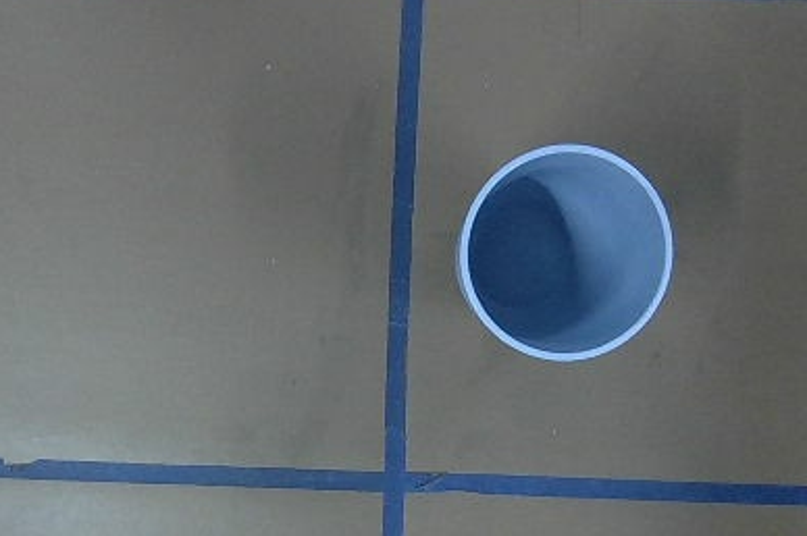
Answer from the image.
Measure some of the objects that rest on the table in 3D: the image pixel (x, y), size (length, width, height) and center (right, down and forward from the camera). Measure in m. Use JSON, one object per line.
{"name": "blue cup", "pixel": [566, 252], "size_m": [0.080, 0.068, 0.097], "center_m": [0.063, -0.004, 0.415]}

